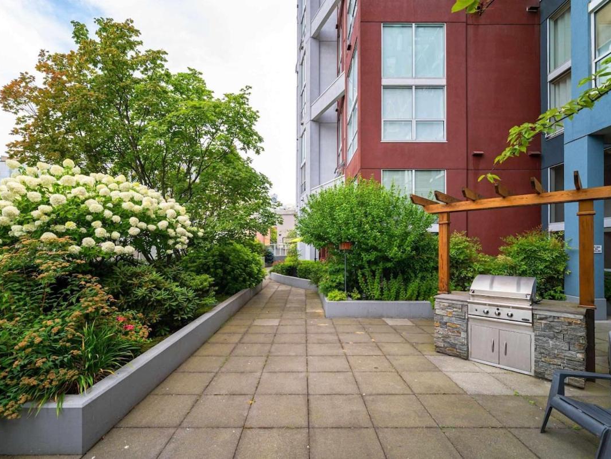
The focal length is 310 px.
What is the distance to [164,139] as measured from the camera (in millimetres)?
9114

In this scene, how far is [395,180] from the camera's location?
1124 cm

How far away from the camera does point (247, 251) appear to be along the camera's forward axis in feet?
33.9

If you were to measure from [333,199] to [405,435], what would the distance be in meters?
6.13

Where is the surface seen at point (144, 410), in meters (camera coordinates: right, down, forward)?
(-1.75, 1.96, 3.33)

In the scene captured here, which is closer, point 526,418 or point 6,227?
point 526,418

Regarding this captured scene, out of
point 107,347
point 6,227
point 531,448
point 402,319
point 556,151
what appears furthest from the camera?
point 556,151

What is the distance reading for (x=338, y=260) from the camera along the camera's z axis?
8.90 meters

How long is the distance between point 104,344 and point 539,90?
14904mm

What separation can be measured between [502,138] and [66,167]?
43.0ft

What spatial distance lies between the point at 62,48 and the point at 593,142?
16073 mm

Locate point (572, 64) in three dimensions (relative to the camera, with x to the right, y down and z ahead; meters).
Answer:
(7.09, -4.38, 8.25)

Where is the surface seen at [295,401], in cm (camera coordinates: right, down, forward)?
(-11, 198, 356)

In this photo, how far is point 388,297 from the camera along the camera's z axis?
8.07m

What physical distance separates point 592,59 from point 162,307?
11312 mm

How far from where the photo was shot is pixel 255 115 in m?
9.87

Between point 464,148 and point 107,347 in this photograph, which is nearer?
point 107,347

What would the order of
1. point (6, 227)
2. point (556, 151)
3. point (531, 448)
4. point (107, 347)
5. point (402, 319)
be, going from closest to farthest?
point (531, 448) → point (107, 347) → point (6, 227) → point (402, 319) → point (556, 151)

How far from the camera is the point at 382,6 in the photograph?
37.2 ft

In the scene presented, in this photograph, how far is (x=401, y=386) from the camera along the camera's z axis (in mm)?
3961

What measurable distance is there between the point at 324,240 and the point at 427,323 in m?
3.26

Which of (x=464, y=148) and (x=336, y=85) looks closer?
(x=464, y=148)

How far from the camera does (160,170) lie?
35.8ft
